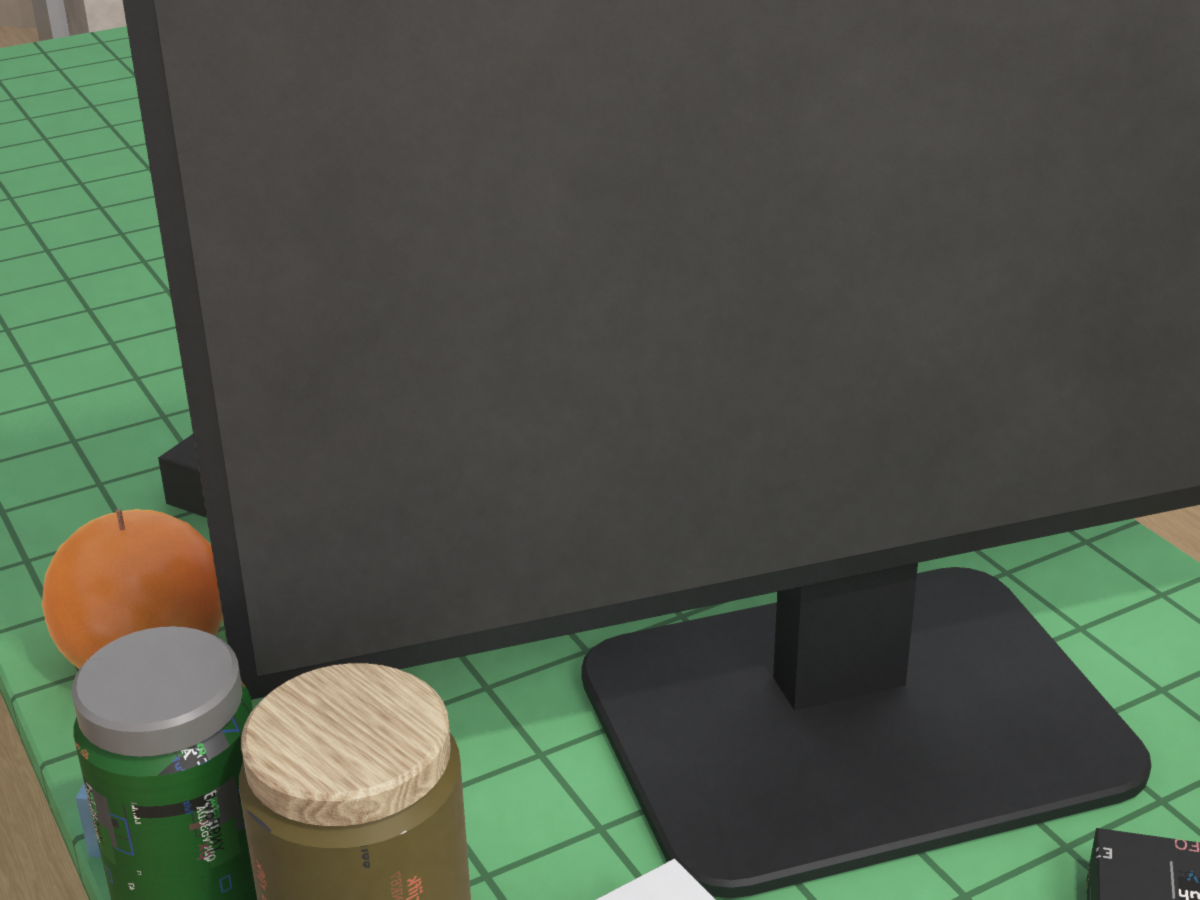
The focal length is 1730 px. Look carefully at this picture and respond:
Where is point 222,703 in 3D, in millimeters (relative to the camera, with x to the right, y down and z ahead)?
(-133, 89, 609)

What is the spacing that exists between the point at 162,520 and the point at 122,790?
0.216 metres

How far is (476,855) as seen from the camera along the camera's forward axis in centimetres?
71.9

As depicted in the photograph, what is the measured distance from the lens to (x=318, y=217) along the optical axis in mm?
579

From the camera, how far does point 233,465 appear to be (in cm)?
61.7

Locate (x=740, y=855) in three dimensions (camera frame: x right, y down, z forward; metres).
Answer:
(0.057, 0.164, 0.703)

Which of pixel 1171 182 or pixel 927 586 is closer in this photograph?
pixel 1171 182

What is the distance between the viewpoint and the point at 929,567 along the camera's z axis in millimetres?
886

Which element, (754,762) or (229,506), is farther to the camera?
(754,762)

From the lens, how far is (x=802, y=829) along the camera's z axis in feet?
2.345

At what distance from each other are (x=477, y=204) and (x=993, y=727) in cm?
34.5

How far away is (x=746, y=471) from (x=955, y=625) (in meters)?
0.195

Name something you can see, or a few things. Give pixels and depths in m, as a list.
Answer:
- monitor [694,372]: 0.657 m

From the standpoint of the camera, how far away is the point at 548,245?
61.1cm

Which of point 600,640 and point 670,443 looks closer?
point 670,443

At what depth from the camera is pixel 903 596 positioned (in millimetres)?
763

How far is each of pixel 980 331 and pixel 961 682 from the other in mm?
186

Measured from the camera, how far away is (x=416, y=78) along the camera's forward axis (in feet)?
1.854
